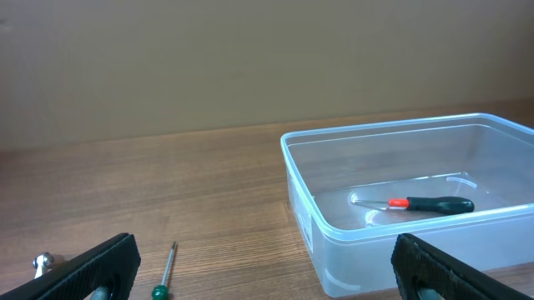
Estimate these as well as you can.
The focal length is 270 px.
Drag the container at x=460, y=155 horizontally toward the nearest side edge of the frame. Which of its sides is at the back, right or left?
left

To centre the container at x=460, y=155 in a zoomed-in view, which direction should the image itself be dragged, right or left?
left

